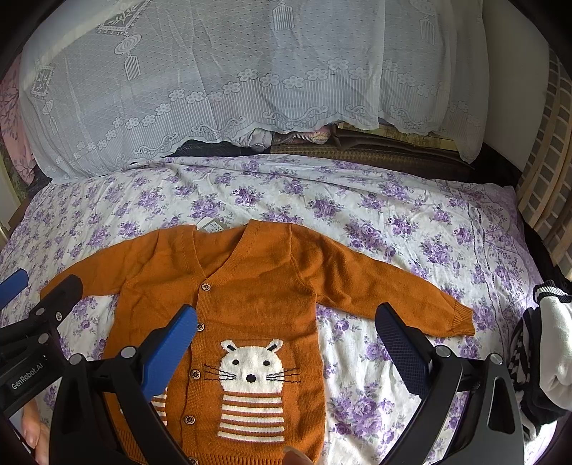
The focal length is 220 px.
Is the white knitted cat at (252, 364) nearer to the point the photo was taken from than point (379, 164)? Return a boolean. true
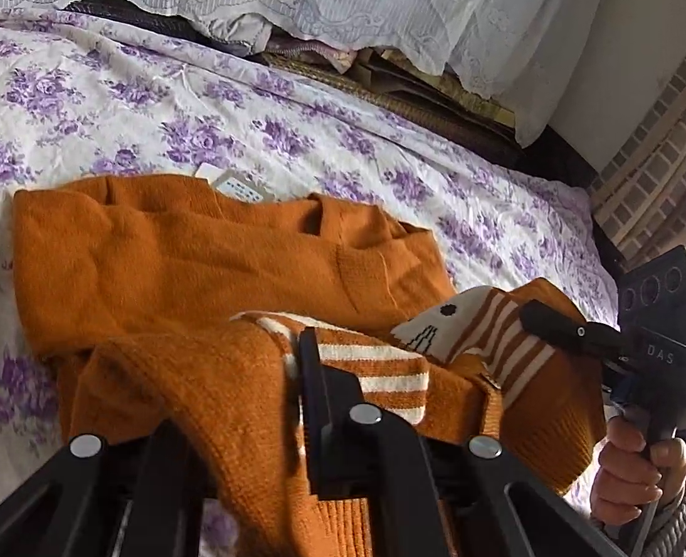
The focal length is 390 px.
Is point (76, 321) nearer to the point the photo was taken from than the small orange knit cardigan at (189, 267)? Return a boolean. true
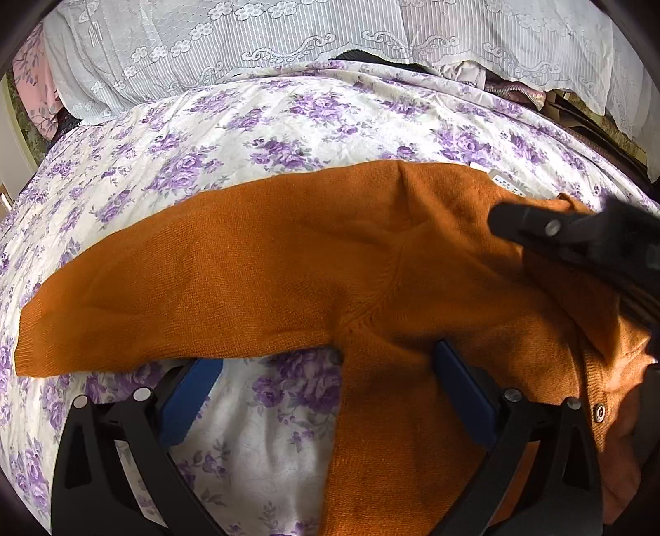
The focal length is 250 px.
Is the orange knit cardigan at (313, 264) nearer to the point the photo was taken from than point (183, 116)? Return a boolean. true
